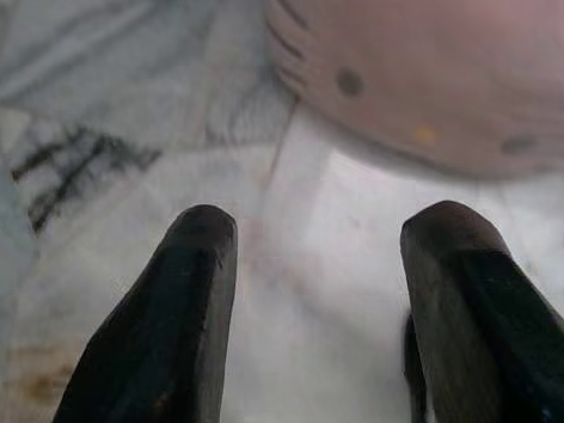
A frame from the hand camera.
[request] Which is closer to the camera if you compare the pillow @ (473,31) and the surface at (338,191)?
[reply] pillow @ (473,31)
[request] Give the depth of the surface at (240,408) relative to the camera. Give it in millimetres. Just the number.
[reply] 619
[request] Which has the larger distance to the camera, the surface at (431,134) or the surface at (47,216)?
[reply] surface at (47,216)
